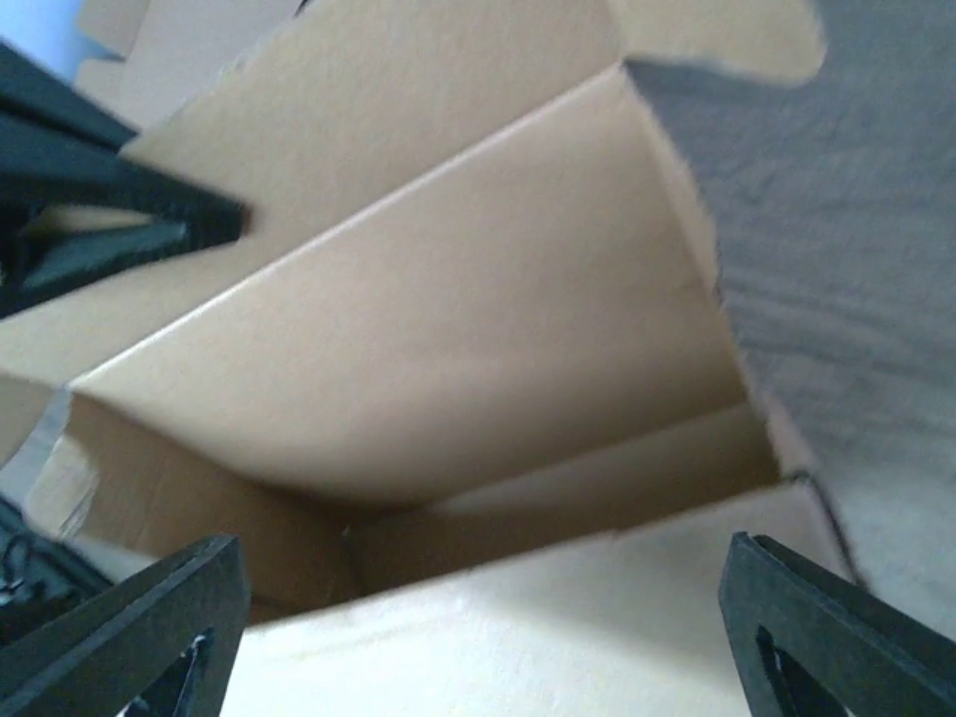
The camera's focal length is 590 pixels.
left or right of the jaws: the box seen at (456, 359)
=> left
